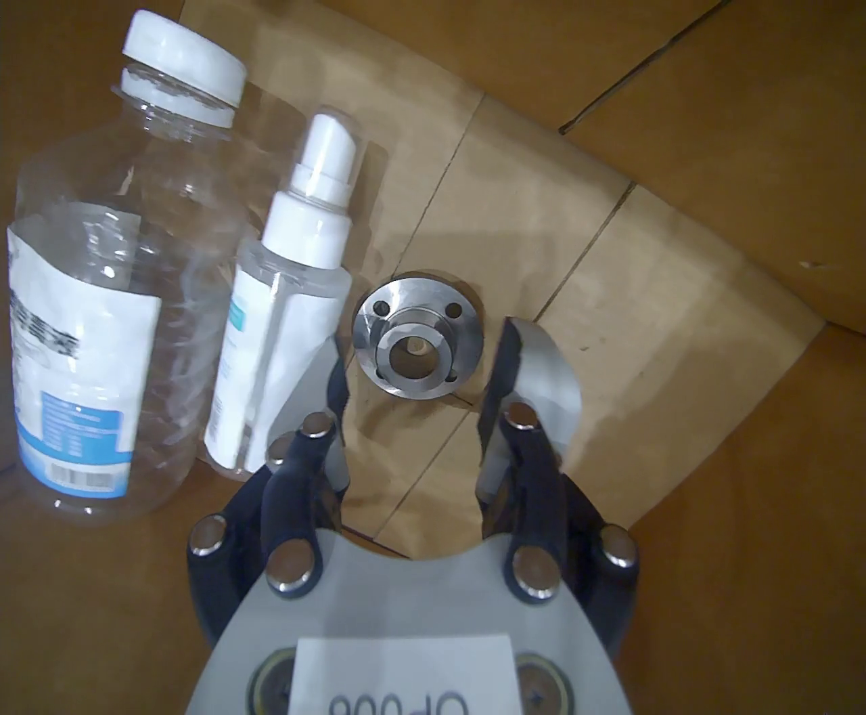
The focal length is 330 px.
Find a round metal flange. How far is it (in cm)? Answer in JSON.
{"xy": [416, 334], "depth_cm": 12.1}
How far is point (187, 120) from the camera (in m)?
0.079
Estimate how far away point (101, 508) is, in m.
0.121
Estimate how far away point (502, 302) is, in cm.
13.6
